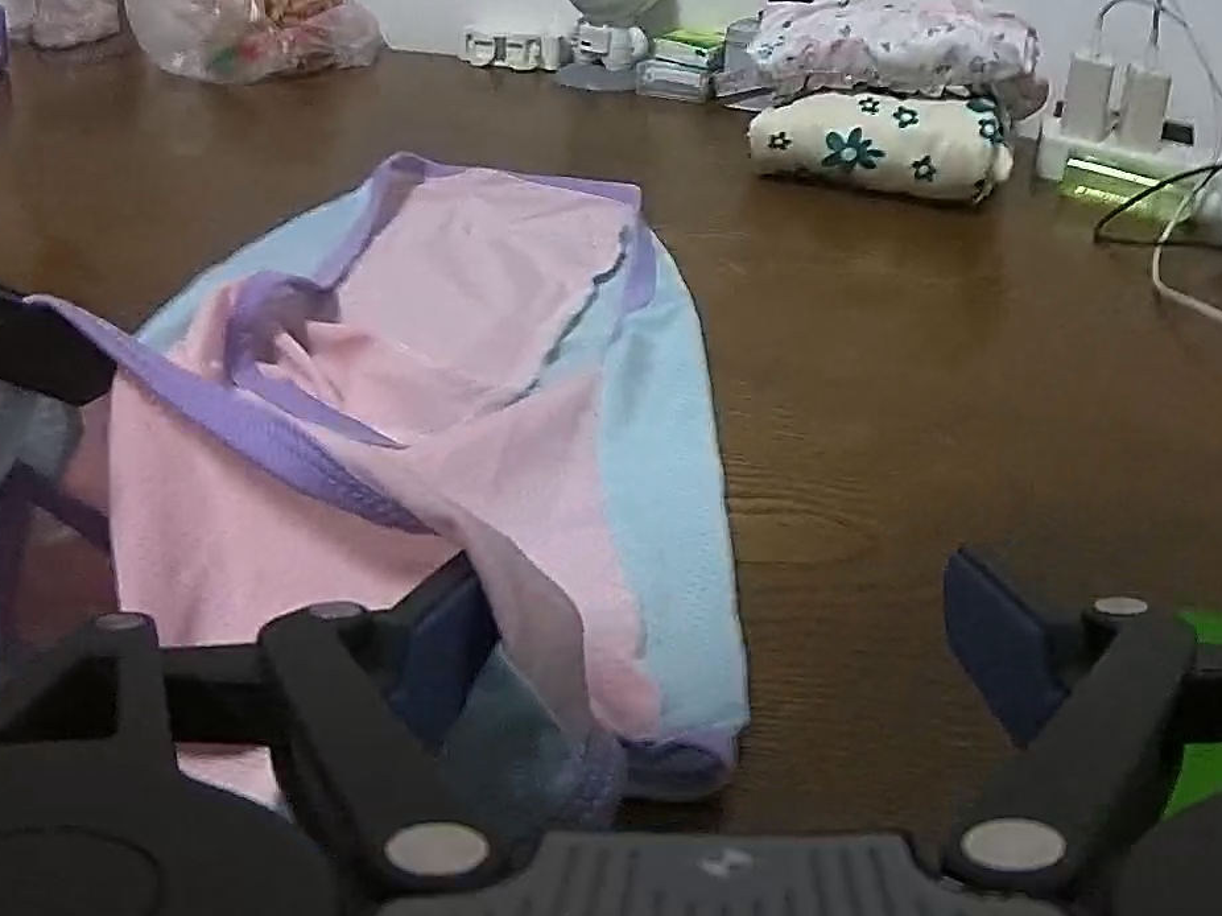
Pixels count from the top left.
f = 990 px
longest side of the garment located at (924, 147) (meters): 0.151
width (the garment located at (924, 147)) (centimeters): 5.5
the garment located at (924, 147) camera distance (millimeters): 534
